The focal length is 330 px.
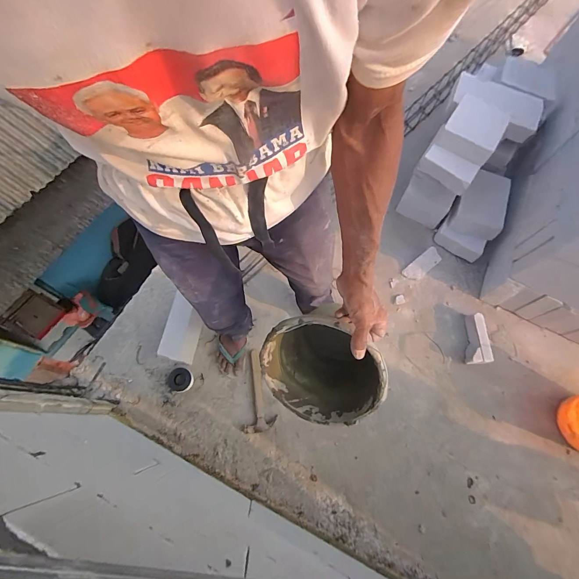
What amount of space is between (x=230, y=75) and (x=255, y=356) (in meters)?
1.115

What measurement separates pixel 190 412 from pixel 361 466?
2.138 feet

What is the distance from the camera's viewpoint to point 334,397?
0.758 meters

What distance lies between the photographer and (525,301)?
1272 mm

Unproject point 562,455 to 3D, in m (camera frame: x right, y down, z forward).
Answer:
(0.990, 0.602, 1.180)

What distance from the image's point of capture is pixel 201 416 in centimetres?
120.6

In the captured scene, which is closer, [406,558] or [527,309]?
[406,558]

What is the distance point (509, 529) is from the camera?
110.4cm

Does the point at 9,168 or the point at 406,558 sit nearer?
the point at 406,558

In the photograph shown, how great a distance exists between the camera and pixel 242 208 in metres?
0.425

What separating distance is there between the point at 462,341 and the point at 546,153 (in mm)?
885

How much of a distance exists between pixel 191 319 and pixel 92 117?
1019 mm

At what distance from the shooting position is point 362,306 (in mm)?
512

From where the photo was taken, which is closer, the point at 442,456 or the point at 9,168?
the point at 442,456

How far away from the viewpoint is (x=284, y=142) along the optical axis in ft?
1.169

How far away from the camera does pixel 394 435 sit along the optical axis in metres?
1.193

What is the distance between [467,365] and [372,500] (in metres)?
0.620

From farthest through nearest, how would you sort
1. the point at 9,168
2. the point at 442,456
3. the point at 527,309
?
the point at 9,168, the point at 527,309, the point at 442,456

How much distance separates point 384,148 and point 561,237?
109.9 centimetres

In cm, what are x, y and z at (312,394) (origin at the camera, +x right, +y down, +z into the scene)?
(5.3, 24.1, 74.5)

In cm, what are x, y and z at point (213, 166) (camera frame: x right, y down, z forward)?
(-8.4, -13.6, 35.8)

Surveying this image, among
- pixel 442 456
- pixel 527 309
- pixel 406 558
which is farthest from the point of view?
pixel 527 309

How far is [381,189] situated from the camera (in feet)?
1.304
